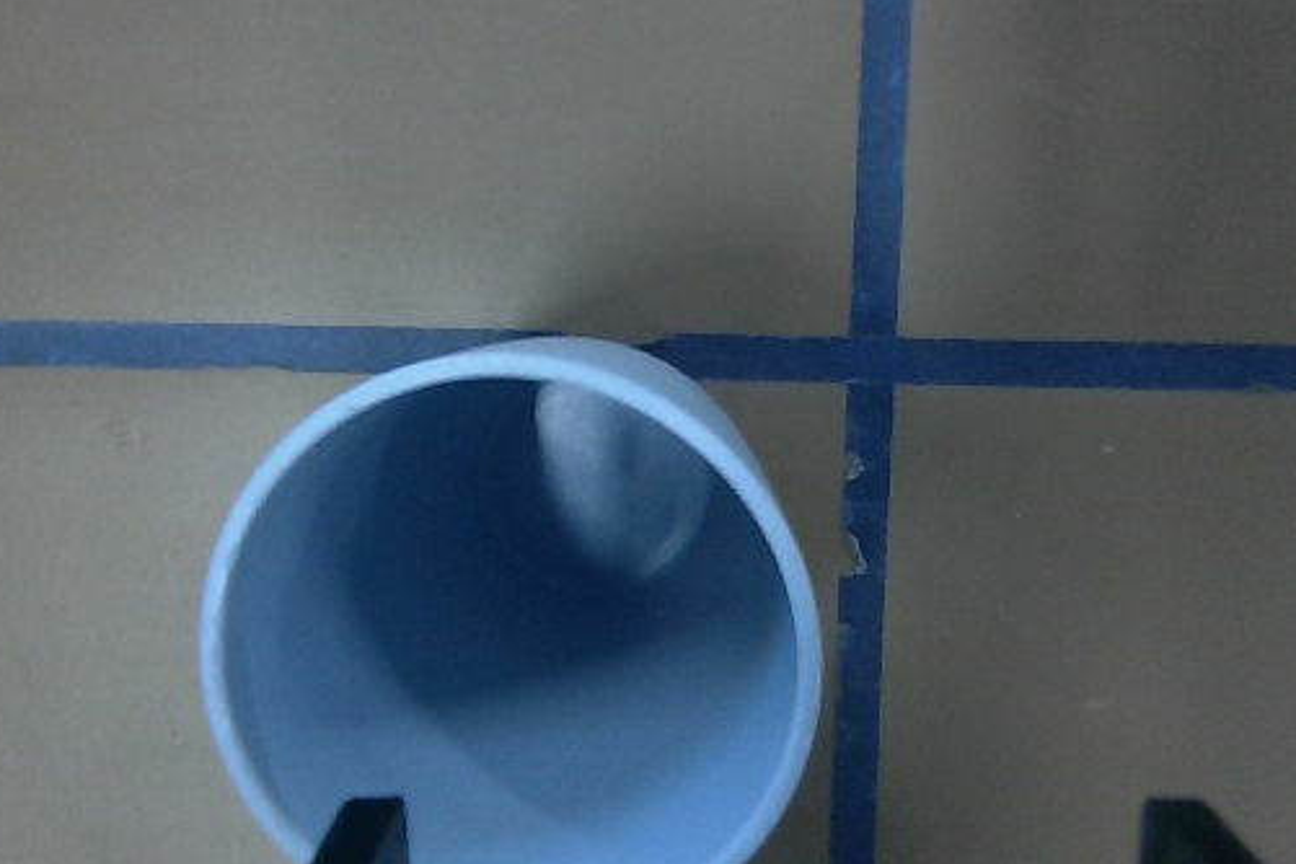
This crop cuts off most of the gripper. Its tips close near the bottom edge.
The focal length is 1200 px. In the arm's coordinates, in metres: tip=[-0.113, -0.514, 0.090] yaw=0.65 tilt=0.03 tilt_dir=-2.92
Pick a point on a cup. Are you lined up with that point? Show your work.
Cup: at (513, 598)
Going straight down, the gripper lands at: (764, 828)
Error right in the image ~ -0.048 m
Error up in the image ~ 0.009 m
Image right, in the arm's axes = (cos(yaw), sin(yaw)) = (cos(0.65), sin(0.65)) = (0.796, 0.605)
Image up, in the arm's axes = (-sin(yaw), cos(yaw)) = (-0.605, 0.796)
Move = error right * image right + error up * image up = -0.048 * (0.796, 0.605) + 0.009 * (-0.605, 0.796) = (-0.044, -0.022) m
Target = tip + move = (-0.113, -0.514) + (-0.044, -0.022) = (-0.157, -0.536) m
Length of the move = sqrt((-0.044)**2 + (-0.022)**2) = 0.049 m
Lined up (within 0.02 m)? 0.049 >= 0.02, so no
